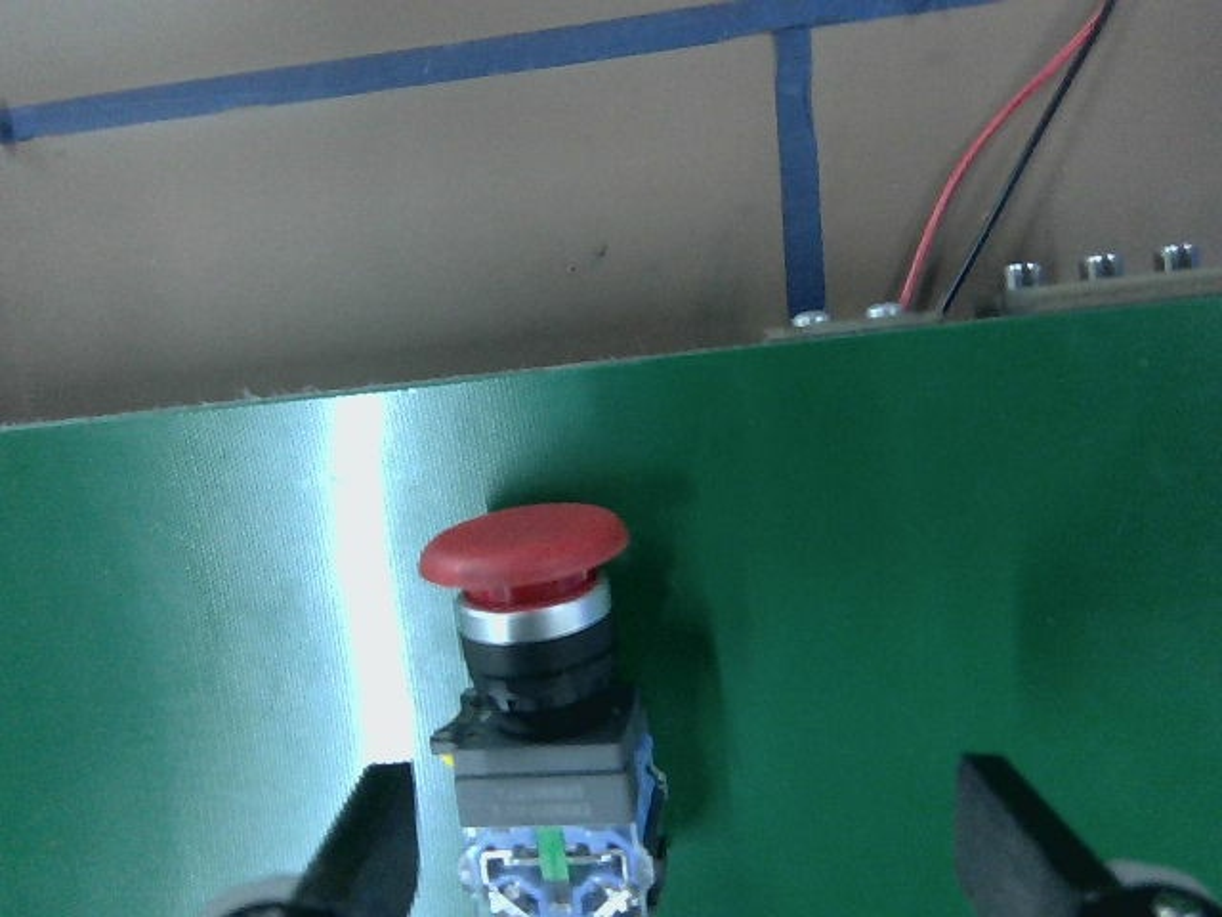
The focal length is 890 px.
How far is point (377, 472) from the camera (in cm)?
19.0
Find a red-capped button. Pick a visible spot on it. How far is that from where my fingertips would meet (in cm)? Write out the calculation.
Where the fingertips would meet: pixel (680, 778), depth ~ 16.0 cm
Red-capped button: pixel (516, 558), depth ~ 15.8 cm
Forward = object depth - fingertip depth = 15.8 - 16.0 = -0.2 cm
Right of the fingertips ~ -2.9 cm
Down from the fingertips ~ -4.0 cm
Total distance = sqrt(forward**2 + right**2 + down**2) = sqrt((-0.2)**2 + (-2.9)**2 + (-4.0)**2) = 4.9 cm
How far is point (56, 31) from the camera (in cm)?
26.4
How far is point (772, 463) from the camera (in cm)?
17.8
